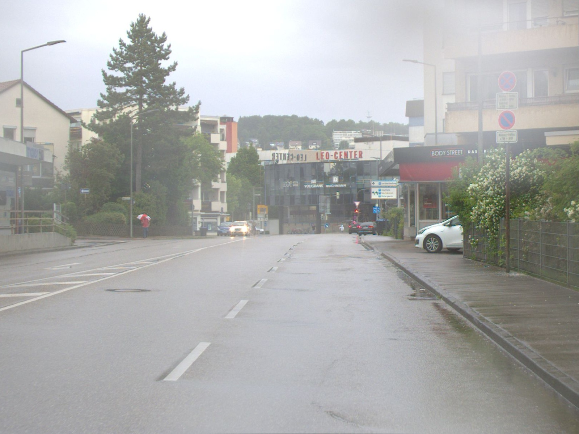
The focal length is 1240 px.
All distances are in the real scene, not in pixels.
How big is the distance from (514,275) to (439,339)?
10838 millimetres

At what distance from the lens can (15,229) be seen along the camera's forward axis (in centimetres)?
5131

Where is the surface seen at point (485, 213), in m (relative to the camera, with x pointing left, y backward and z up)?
(-4.75, -29.99, 0.07)

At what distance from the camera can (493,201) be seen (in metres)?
29.0

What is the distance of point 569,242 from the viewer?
831 inches

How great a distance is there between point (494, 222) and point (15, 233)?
69.0 feet

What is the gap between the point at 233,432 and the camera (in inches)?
320

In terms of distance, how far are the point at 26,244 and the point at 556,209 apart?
87.9ft

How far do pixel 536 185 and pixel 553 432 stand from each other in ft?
67.8

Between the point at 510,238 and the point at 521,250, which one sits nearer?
the point at 521,250

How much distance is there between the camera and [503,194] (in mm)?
28094

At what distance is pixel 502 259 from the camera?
1148 inches

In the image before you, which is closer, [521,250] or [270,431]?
[270,431]

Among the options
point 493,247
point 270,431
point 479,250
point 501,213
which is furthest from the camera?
point 479,250

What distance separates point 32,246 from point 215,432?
1570 inches

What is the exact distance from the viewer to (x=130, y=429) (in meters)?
8.28

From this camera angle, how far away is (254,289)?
845 inches

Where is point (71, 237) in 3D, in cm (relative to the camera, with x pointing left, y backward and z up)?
(947, -5402, -87)

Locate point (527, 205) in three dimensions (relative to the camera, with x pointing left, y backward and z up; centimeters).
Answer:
(-535, -2777, 25)

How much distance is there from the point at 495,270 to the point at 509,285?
5.01m

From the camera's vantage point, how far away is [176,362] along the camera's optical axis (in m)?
11.5

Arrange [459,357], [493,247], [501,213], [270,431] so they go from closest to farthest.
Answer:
[270,431]
[459,357]
[501,213]
[493,247]

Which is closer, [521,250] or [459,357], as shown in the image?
[459,357]
